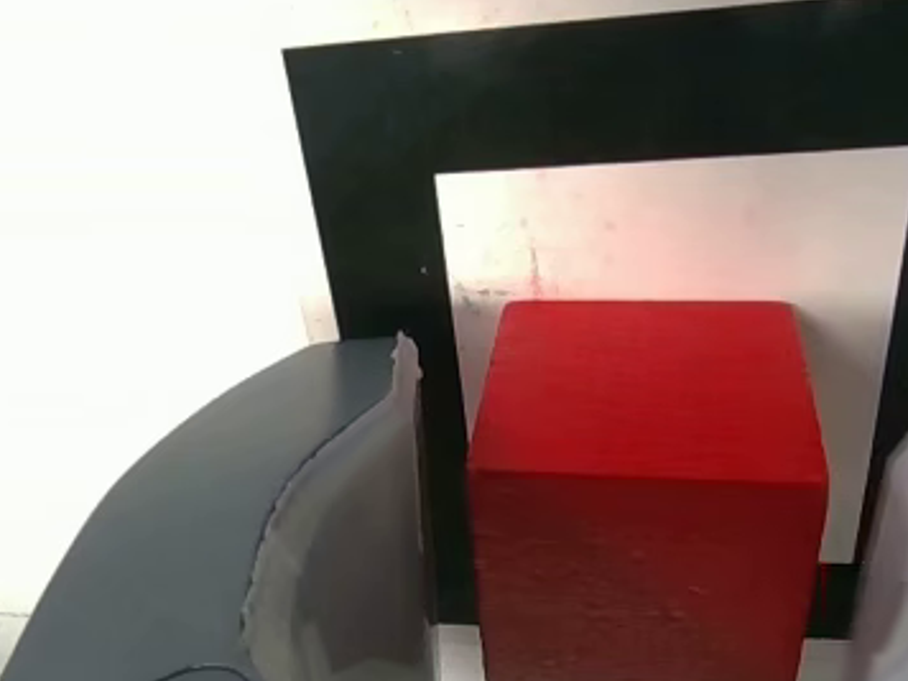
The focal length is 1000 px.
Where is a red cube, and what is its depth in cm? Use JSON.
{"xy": [649, 462], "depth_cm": 11.5}
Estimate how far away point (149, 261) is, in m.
0.153
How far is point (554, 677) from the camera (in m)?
0.135
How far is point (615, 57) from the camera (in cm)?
12.3
